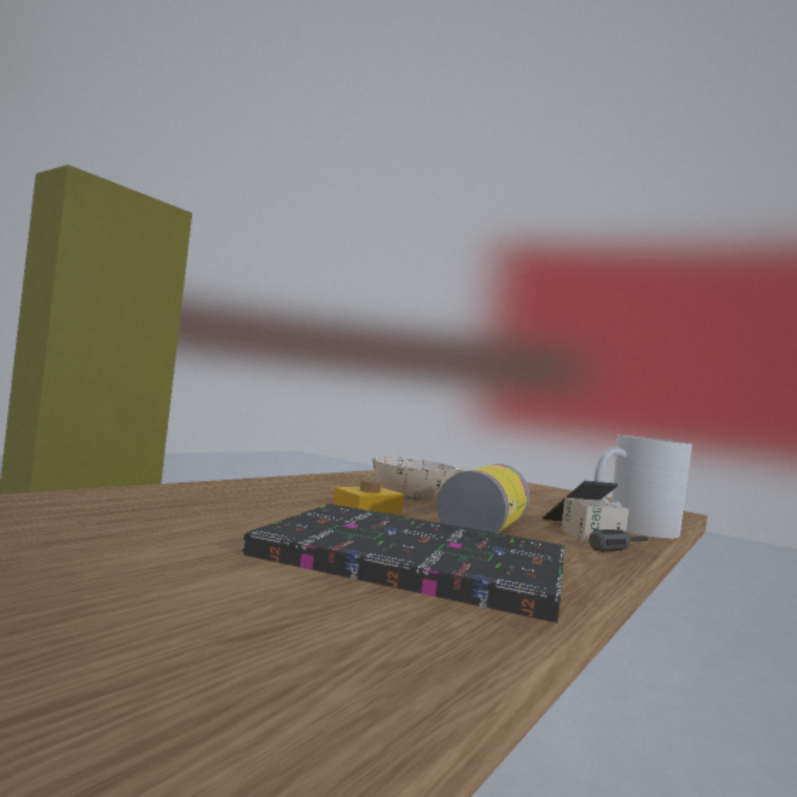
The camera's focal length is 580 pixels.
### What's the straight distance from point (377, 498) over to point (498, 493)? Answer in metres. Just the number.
0.154

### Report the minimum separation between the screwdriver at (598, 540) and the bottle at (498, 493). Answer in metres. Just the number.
0.073

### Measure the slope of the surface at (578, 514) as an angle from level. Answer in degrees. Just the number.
90

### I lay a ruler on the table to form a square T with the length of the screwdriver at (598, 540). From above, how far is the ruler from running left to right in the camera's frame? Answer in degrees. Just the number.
60

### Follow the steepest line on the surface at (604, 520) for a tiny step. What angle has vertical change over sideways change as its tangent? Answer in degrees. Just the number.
90

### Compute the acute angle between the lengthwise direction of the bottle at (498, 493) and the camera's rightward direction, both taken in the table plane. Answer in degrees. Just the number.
67

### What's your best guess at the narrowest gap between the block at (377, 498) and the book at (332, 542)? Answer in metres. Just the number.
0.047

